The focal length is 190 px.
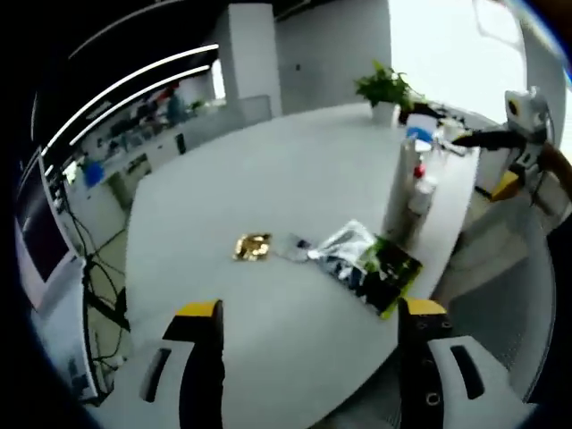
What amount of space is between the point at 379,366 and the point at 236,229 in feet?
1.15

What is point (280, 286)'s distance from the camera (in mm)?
272

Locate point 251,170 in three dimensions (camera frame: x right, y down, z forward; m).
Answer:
(-0.167, -0.157, 0.569)

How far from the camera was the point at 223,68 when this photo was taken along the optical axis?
191.9cm

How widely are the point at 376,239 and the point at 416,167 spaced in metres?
0.14

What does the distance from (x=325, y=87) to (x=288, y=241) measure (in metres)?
2.89

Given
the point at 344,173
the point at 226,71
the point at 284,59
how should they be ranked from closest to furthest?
the point at 344,173, the point at 226,71, the point at 284,59

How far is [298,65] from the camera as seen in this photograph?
92.03 inches

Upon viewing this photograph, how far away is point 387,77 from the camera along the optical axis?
0.76 m

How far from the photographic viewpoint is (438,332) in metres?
0.06

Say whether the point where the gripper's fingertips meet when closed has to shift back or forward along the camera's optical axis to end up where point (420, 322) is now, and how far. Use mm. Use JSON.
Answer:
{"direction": "back", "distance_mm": 49}

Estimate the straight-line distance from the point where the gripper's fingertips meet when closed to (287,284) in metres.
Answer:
0.16

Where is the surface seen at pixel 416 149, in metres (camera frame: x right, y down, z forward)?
(0.157, -0.099, 0.221)

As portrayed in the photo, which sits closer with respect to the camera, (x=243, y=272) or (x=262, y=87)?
(x=243, y=272)

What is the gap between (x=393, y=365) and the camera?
0.554 ft

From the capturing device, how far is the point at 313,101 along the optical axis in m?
2.66

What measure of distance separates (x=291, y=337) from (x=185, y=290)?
0.666ft

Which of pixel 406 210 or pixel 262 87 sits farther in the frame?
pixel 262 87

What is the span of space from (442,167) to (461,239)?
333mm

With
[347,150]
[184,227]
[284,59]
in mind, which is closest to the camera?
[184,227]

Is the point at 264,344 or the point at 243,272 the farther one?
the point at 243,272

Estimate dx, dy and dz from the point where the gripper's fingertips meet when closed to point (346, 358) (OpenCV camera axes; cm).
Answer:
(5.4, 11.9, 5.8)

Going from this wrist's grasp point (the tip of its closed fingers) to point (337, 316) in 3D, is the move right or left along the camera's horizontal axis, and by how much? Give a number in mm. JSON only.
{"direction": "right", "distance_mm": 46}

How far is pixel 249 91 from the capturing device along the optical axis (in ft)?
6.99

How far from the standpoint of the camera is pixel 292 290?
0.26 meters

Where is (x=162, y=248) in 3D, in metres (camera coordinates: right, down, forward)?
(-0.332, 0.065, 0.348)

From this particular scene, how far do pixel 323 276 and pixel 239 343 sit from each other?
0.521 ft
